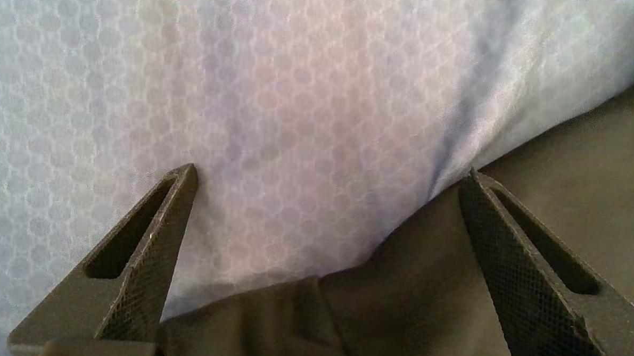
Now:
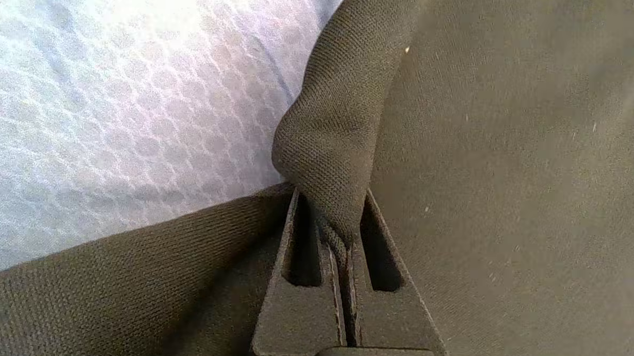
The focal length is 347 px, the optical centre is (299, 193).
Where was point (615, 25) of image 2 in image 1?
out of view
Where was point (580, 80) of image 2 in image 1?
out of view
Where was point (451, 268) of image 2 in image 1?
out of view
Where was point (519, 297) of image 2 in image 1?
out of view
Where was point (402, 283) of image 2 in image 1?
on the gripper
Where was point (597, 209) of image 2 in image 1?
out of view
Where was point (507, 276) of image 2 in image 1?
out of view
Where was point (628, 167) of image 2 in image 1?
out of view
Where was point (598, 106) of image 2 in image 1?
out of view
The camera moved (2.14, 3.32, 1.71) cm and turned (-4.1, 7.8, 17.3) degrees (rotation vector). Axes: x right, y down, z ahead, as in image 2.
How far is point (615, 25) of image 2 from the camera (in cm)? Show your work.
In image 1: out of view, so can't triangulate
Depth by eye: about 17.8 cm
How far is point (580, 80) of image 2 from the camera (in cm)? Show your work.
In image 1: out of view, so can't triangulate
Depth by eye: about 17.3 cm
